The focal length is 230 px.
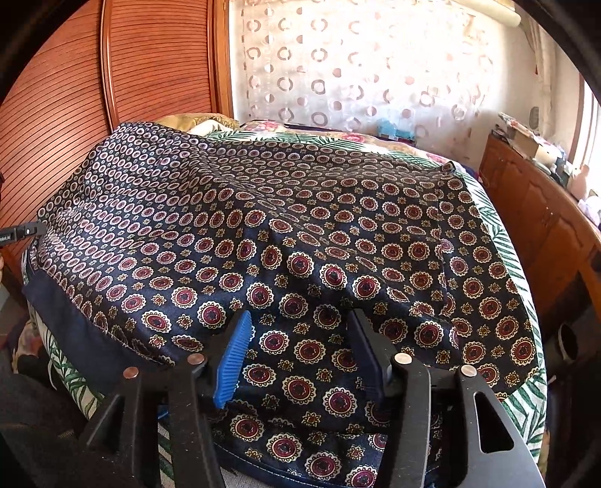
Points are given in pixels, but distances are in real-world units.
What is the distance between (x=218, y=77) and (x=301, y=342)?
60.03 inches

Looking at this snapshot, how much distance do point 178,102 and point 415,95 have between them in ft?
5.410

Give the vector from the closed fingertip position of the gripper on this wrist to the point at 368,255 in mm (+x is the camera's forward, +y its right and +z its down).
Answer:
(32, 46, -38)

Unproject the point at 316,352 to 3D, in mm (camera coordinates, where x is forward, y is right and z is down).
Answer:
(126, 9, 53)

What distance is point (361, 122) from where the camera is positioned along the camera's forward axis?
5.515 ft

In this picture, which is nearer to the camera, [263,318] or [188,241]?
[263,318]

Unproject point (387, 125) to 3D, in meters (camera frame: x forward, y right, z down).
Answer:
(1.580, 0.689, -1.047)

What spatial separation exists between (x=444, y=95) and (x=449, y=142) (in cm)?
40.3

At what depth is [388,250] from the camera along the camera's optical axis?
164 mm

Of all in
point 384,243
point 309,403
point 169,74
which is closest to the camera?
point 309,403

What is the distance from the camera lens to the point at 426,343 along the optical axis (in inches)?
4.47

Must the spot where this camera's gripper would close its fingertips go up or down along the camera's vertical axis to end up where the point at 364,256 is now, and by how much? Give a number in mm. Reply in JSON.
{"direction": "up", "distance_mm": 37}

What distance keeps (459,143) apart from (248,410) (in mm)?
2116

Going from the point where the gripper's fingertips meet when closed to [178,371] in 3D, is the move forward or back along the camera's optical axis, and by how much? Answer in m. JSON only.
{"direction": "back", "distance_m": 0.061}

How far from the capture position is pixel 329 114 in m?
1.730

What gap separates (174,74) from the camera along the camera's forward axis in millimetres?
765

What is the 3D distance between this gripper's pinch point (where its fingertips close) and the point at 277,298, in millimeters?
26

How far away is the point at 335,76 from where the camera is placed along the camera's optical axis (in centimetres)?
147.3

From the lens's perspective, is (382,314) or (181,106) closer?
(382,314)

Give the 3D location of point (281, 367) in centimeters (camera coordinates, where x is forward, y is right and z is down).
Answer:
(12.1, -1.0, 6.1)

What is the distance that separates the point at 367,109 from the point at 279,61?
86.6cm

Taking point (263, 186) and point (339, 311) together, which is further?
point (263, 186)

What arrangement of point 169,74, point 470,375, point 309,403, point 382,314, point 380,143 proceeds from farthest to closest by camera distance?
point 380,143 > point 169,74 > point 382,314 > point 309,403 > point 470,375

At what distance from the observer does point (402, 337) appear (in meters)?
0.120

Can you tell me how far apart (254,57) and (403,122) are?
1.411 m

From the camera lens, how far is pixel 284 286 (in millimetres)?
149

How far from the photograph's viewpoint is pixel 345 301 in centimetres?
13.6
